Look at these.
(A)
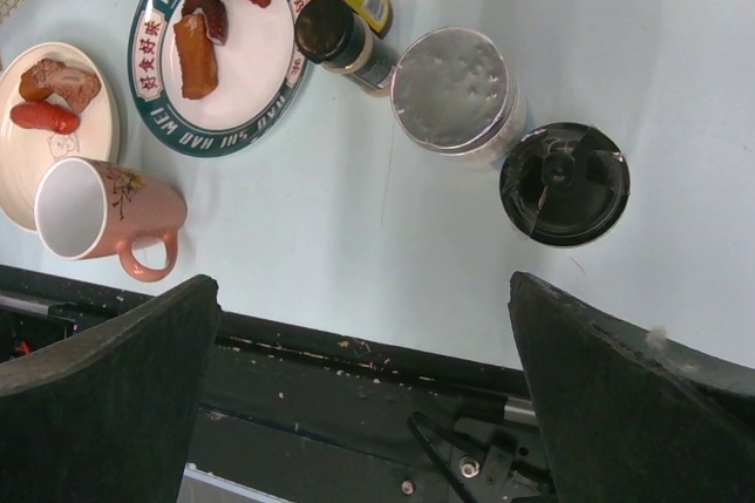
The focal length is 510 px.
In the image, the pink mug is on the left.
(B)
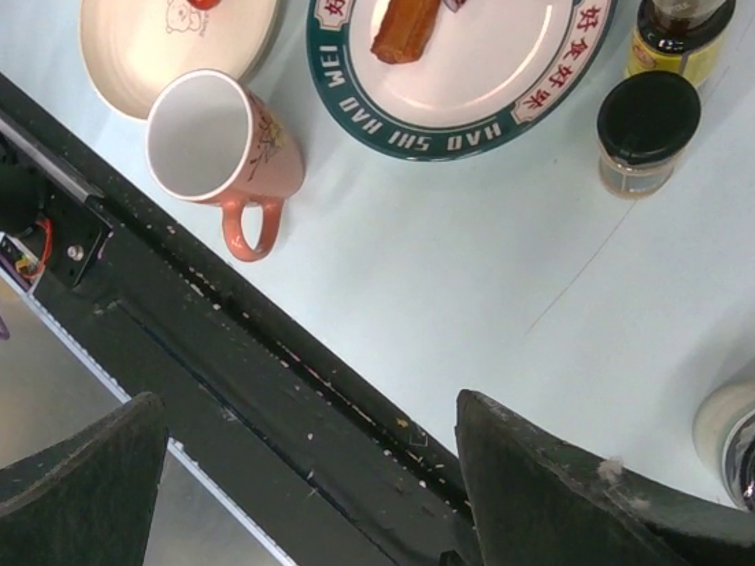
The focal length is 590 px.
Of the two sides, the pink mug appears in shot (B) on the left.
